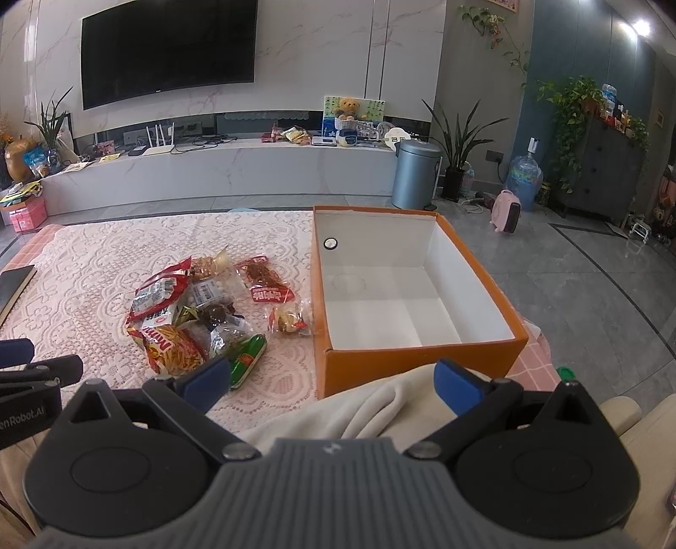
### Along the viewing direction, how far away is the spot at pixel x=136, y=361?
Looks like 0.35m.

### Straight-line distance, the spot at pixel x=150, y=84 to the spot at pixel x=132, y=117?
The distance is about 0.29m.

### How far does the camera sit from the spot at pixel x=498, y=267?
The camera is 1.42m from the spot at pixel x=498, y=267.

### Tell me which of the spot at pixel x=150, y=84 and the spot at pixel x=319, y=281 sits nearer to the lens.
The spot at pixel x=319, y=281 is closer to the camera.

